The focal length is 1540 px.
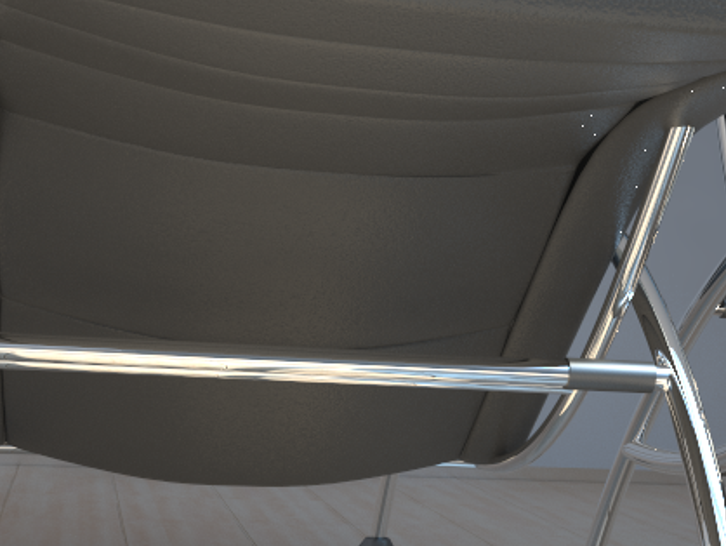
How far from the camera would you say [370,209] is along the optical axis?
148 cm

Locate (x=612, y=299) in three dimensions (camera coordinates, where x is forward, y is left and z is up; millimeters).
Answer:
(1492, -243, -26)

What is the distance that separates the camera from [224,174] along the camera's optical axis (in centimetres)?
143

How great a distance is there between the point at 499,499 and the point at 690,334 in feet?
6.86

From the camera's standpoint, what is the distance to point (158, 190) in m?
1.45

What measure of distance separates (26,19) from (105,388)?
68 centimetres

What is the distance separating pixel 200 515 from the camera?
344cm

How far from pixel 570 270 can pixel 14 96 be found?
0.60 meters

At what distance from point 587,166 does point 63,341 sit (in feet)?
1.70

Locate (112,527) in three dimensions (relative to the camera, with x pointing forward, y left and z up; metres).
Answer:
(3.19, 0.52, -0.53)

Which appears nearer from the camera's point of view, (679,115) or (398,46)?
(398,46)

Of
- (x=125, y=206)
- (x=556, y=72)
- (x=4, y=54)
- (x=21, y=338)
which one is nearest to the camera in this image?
(x=556, y=72)

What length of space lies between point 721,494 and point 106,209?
2.08 ft

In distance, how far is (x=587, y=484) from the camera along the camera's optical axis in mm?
4545

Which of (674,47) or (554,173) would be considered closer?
(674,47)

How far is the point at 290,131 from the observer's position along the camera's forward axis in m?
1.30

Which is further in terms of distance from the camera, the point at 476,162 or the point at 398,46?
the point at 476,162

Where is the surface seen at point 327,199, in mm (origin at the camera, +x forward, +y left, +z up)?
(1458, 32, 68)

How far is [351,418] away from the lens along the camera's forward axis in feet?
5.78

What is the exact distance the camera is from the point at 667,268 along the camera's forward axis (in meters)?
4.68

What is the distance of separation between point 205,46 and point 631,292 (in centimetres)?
61

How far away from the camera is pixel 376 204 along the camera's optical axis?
1471 millimetres

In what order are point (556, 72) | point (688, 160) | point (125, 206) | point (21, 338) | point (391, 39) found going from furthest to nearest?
point (688, 160), point (125, 206), point (21, 338), point (556, 72), point (391, 39)
